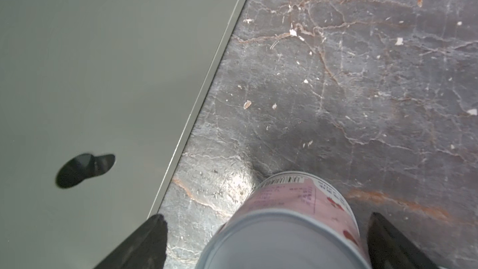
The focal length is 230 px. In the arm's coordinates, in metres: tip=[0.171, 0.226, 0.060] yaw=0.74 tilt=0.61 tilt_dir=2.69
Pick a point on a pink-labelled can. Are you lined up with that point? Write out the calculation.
Pink-labelled can: pixel (284, 257)
Spot straight below the gripper: (264, 230)
Error right in the image ≈ 0.010 m
Error up in the image ≈ -0.004 m
Image right, in the arm's axes = (cos(yaw), sin(yaw)) = (cos(0.74), sin(0.74)) = (0.738, 0.674)
Image up, in the arm's axes = (-sin(yaw), cos(yaw)) = (-0.674, 0.738)
Move = error right × image right + error up × image up = 0.010 × (0.738, 0.674) + (-0.004) × (-0.674, 0.738) = (0.010, 0.004) m
New position = tip + move = (0.171, 0.226) + (0.010, 0.004) = (0.181, 0.230) m
Length of the move = √(0.010² + 0.004²) = 0.011 m
Lined up (within 0.02 m)? 0.011 < 0.02, so yes
